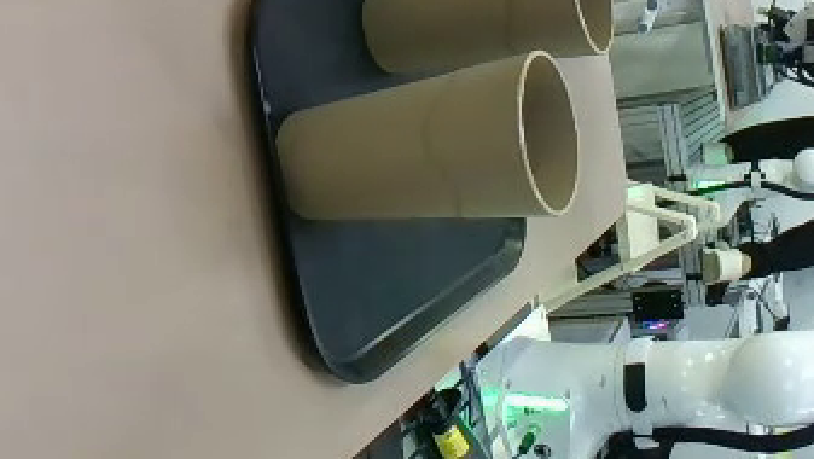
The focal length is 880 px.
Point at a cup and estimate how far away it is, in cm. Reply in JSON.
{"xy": [479, 141], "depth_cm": 41.4}
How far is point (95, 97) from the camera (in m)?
0.353
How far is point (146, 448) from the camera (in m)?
0.359
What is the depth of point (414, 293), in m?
0.620
